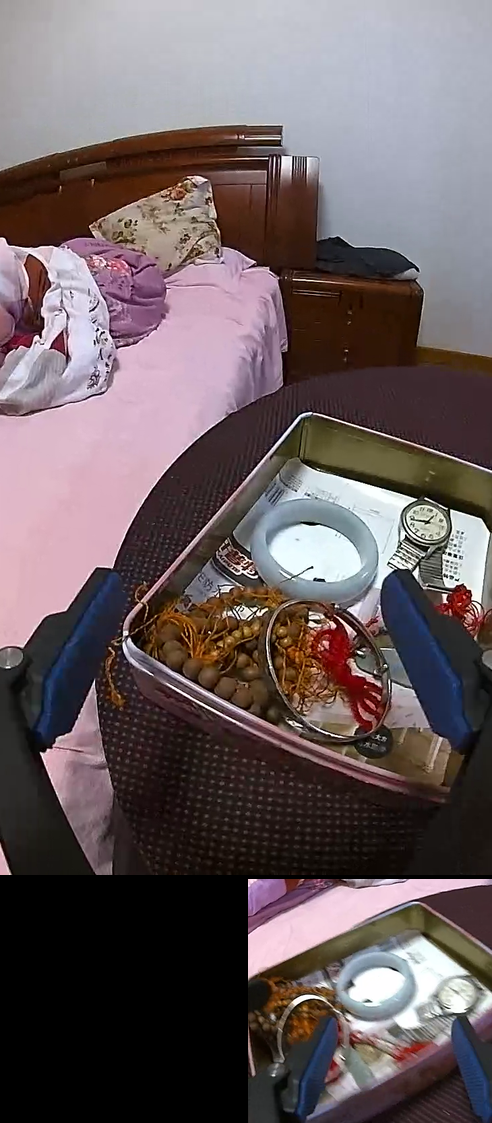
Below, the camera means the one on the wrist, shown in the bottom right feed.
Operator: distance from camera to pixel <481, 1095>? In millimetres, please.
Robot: It's about 73 millimetres away.
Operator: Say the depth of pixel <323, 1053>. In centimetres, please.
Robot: Its depth is about 10.0 centimetres.
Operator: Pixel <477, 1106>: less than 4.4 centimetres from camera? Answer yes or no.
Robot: no
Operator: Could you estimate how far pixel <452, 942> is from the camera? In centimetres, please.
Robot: I'd estimate 22.5 centimetres.
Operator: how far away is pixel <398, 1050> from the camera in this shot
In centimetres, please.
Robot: Close to 19.5 centimetres.
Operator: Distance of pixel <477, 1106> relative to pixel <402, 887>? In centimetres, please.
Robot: That's roughly 71.6 centimetres.
